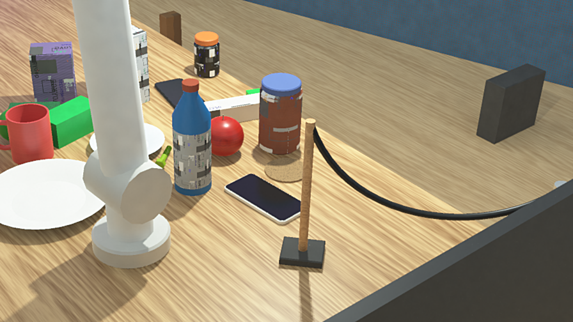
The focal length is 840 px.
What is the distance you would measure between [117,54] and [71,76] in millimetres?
628

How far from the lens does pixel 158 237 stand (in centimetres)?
138.3

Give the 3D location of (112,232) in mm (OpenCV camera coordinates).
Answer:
(-285, 118, 1369)

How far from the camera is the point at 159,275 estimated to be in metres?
1.357

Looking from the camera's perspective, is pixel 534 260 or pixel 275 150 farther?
pixel 275 150

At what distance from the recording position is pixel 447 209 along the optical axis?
60.95 inches

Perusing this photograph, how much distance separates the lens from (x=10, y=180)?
5.075 ft

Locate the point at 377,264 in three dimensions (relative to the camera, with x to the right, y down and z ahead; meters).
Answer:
(0.153, 0.173, 1.402)

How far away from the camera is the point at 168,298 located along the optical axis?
1.310 m

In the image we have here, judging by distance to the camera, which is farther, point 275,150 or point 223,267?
point 275,150

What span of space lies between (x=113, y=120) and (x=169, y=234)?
25.2 centimetres

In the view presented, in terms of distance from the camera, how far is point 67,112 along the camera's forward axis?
1.692 m

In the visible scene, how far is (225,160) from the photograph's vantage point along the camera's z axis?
1663 mm

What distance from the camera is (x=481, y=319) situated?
1.025 metres

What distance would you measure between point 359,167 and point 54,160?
1.942ft

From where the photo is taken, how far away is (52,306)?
128.3 cm

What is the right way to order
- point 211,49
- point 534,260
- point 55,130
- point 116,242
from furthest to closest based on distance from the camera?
point 211,49 → point 55,130 → point 116,242 → point 534,260

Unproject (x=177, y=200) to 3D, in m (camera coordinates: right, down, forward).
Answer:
(-0.200, 0.072, 1.539)

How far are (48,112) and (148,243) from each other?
40.1 cm

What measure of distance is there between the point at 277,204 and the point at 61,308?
1.423ft

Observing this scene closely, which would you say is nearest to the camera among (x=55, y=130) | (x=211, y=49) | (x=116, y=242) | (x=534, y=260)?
(x=534, y=260)

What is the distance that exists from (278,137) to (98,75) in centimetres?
53.3
